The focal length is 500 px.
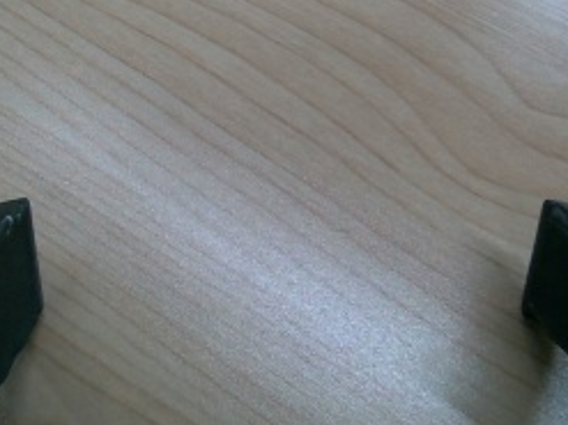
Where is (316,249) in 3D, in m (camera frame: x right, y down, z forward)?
(0.006, 0.007, 0.105)

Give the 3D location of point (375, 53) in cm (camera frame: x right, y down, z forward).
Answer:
(2.3, -4.0, 12.7)

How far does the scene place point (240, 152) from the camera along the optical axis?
112mm

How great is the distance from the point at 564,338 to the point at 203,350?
0.060m

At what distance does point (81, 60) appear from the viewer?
119mm

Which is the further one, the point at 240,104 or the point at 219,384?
the point at 240,104

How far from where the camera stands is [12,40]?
12.0 cm

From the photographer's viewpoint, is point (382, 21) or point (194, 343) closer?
point (194, 343)

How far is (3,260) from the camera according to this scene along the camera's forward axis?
6.9 cm

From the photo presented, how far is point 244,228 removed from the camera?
0.105m

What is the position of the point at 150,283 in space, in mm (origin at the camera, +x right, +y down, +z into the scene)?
(-27, 14, 99)

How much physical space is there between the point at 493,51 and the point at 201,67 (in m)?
0.074

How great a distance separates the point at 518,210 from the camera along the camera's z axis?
0.112 m

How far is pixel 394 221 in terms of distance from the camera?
109 millimetres

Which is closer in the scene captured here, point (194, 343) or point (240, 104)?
point (194, 343)

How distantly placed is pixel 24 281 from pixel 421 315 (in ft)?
0.238

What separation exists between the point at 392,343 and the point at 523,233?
3.8cm

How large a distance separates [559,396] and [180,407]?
0.069 m

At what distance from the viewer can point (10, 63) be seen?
0.384 feet

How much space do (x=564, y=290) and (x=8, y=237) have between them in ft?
0.275

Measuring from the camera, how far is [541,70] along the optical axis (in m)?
0.129
